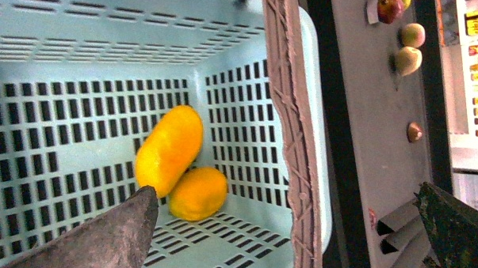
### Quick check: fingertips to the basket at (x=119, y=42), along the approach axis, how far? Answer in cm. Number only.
22.5

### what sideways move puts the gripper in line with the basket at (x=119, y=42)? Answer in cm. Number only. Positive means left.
13.6

